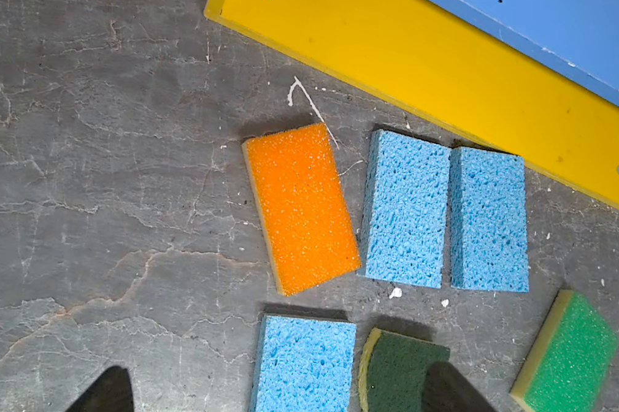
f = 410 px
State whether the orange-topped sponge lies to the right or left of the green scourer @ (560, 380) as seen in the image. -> left
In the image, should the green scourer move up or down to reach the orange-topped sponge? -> up
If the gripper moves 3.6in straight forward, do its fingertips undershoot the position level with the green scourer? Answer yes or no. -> Yes
